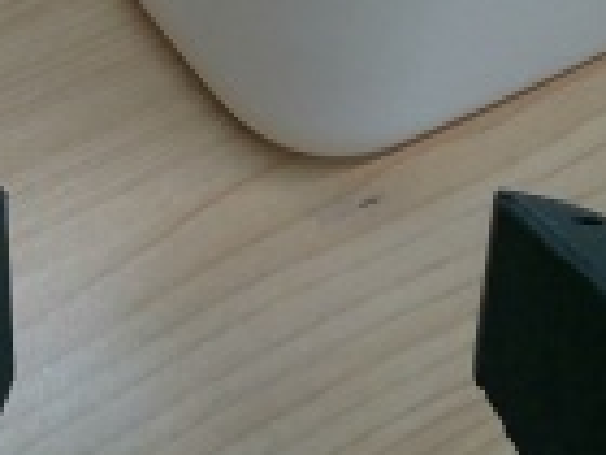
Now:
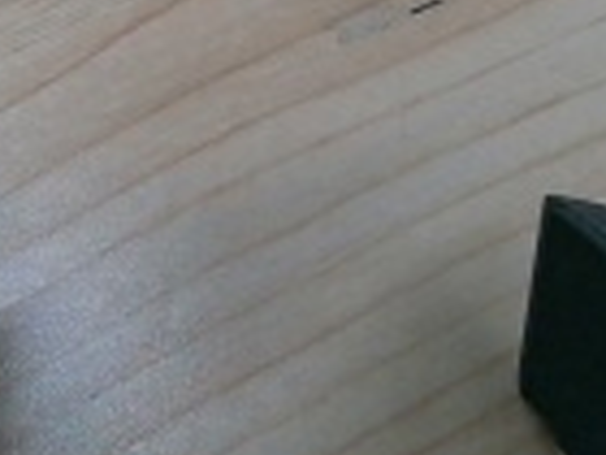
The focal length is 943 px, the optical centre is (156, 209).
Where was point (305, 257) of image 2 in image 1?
[300, 354]
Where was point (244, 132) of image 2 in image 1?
[264, 278]
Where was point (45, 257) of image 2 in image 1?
[154, 351]
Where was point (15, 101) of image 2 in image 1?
[130, 257]
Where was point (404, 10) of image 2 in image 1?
[356, 204]
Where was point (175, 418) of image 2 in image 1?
[232, 443]
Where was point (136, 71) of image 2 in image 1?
[200, 239]
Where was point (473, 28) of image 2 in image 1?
[396, 216]
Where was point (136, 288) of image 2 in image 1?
[207, 370]
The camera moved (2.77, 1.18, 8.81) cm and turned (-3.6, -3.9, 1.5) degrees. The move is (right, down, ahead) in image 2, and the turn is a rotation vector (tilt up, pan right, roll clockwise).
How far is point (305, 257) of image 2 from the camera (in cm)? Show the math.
Same point in image 1: (300, 354)
Lens distortion: small
Without the rotation = (300, 354) rotated by (3.6, 3.9, -1.5) degrees = (368, 291)
Disparity in x = 368 - 305 = 63 px
Pixels from centre = 368 - 156 = 212 px
Depth = (focal length × move right - pixels from centre × move ahead) / disparity = (943 × 2.77 - 212 × 8.81) / 63 = (2612.11 - 1867.72) / 63 = 744.39 / 63 = 11.8 cm
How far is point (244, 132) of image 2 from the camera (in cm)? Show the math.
Same point in image 1: (264, 278)
Lens distortion: small
Without the rotation = (264, 278) rotated by (3.6, 3.9, -1.5) degrees = (330, 215)
Disparity in x = 330 - 244 = 86 px
Pixels from centre = 330 - 156 = 174 px
Depth = (focal length × move right - pixels from centre × move ahead) / disparity = (943 × 2.77 - 174 × 8.81) / 86 = (2612.11 - 1532.94) / 86 = 1079.17 / 86 = 12.5 cm
